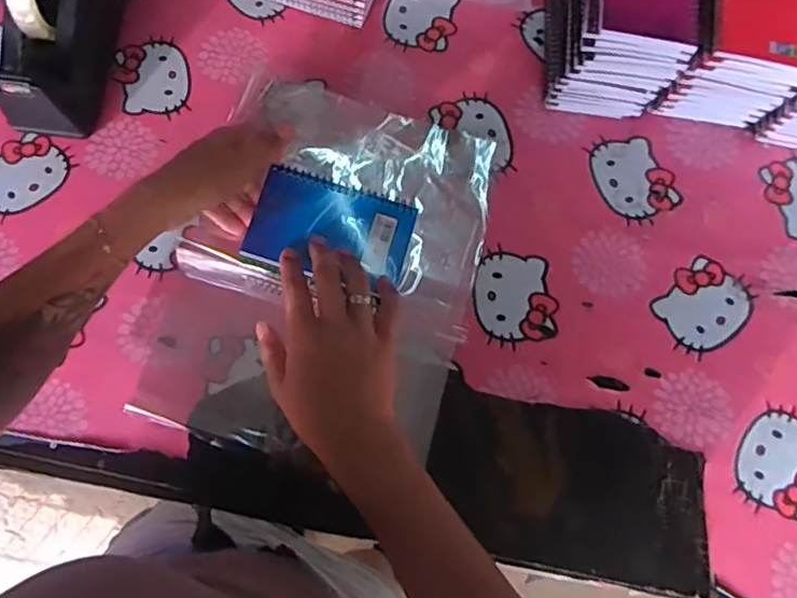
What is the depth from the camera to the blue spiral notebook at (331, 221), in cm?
52.2
